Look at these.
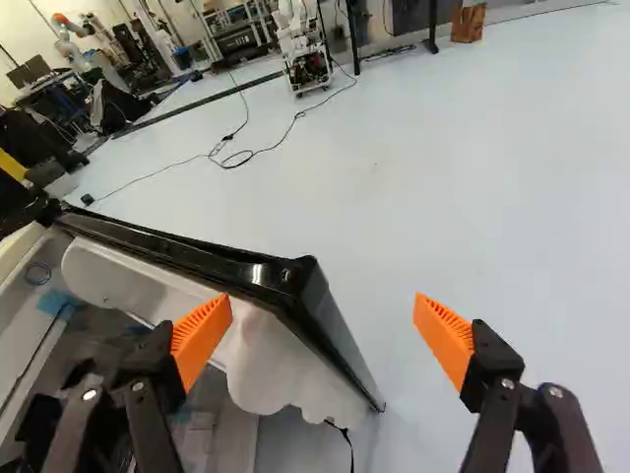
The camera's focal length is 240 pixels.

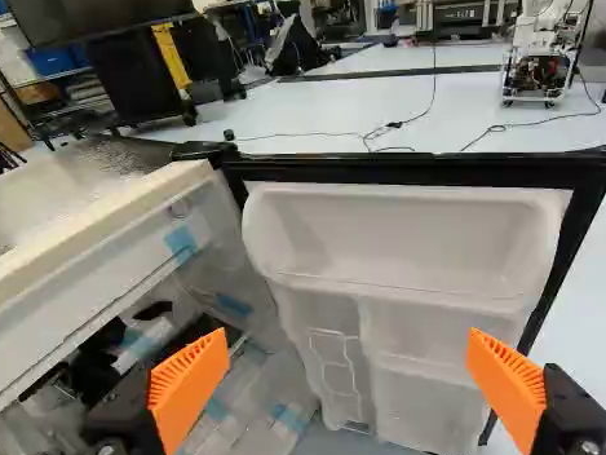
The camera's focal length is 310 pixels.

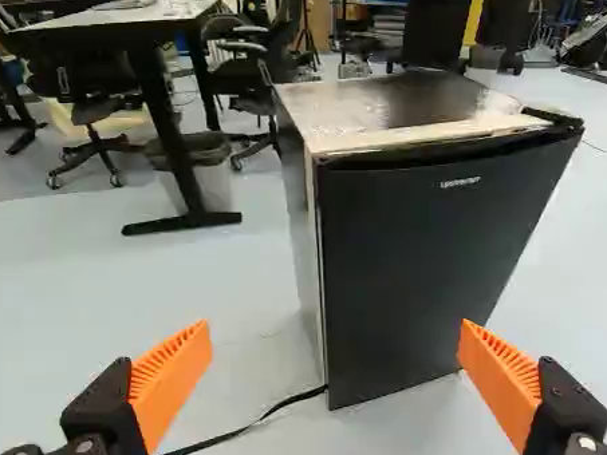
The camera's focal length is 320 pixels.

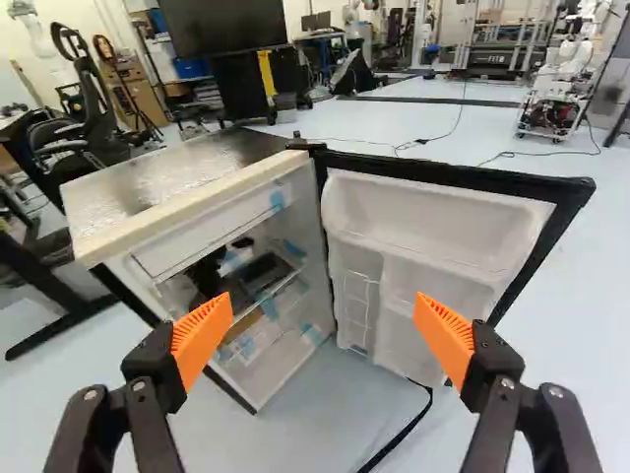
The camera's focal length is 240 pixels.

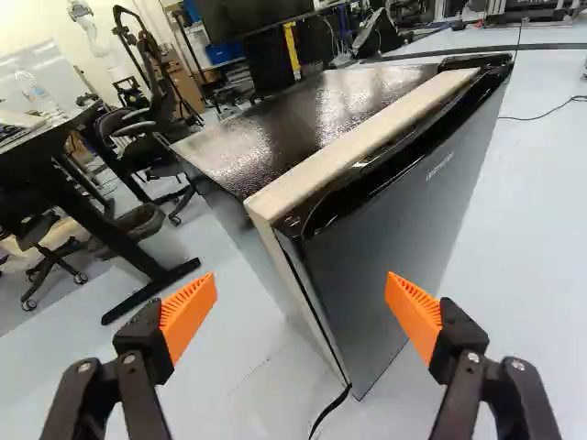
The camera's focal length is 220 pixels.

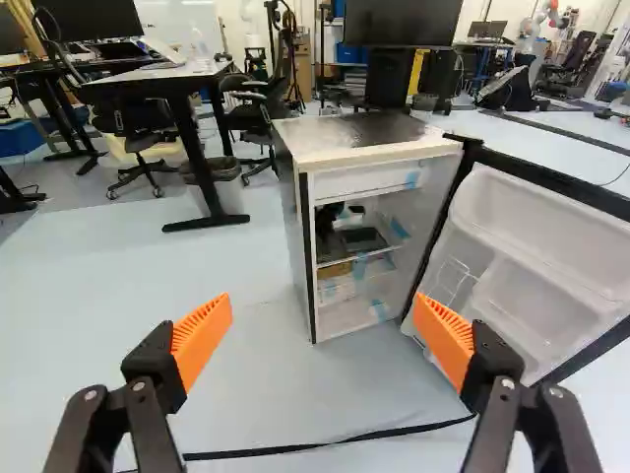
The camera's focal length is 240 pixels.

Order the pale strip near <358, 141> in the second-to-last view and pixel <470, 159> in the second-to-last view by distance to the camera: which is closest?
the pale strip near <358, 141> in the second-to-last view

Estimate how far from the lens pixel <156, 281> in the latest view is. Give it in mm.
1255 mm

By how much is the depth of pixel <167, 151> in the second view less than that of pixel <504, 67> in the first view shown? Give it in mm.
1549 mm

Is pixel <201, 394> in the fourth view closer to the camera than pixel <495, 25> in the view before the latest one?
yes

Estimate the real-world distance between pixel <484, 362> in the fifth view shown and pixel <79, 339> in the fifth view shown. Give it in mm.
1721 mm

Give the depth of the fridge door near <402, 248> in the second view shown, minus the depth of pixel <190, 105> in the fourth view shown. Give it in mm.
-3457 mm

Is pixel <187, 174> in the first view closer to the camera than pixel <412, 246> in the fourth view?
no

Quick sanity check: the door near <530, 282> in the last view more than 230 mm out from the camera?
yes

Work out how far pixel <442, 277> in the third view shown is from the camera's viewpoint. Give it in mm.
636 mm

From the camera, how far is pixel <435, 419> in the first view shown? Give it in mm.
695 mm

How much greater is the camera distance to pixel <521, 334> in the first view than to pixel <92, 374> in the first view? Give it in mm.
184 mm

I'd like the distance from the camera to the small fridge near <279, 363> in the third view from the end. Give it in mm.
908 mm

